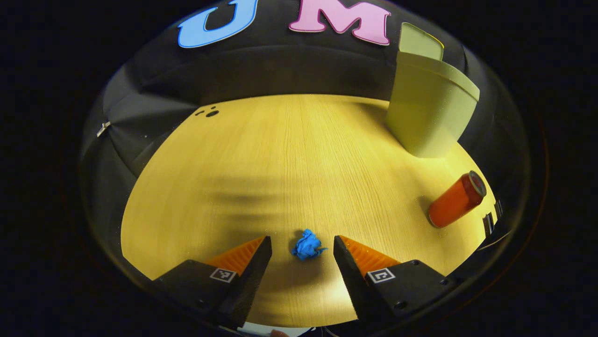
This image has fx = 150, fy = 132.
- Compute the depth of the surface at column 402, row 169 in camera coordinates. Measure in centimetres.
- 26.1 centimetres
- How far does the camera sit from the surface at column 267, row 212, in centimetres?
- 20.7 centimetres
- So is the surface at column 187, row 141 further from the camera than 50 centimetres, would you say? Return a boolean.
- False
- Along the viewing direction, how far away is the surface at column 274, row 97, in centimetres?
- 51.2 centimetres
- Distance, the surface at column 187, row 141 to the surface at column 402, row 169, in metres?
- 0.565 metres
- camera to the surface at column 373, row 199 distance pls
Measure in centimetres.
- 21.8 centimetres
